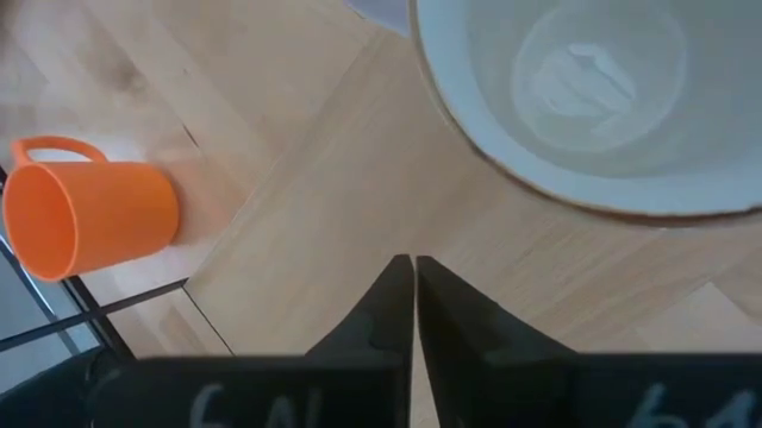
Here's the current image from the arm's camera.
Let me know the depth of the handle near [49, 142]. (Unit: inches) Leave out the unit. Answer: 12.2
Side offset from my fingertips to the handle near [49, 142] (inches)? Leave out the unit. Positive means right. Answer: -11.0
